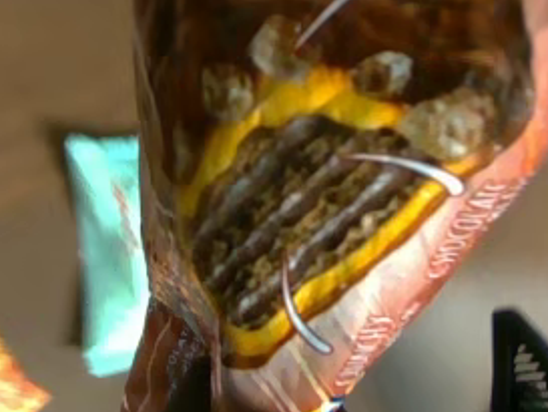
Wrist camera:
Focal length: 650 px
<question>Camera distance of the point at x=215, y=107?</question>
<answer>72 millimetres</answer>
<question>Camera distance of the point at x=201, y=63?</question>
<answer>72 millimetres</answer>
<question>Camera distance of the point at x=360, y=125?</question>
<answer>67 millimetres</answer>
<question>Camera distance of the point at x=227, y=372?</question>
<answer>75 millimetres</answer>
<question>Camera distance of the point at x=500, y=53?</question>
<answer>64 millimetres</answer>
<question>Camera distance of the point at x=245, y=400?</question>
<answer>75 millimetres</answer>
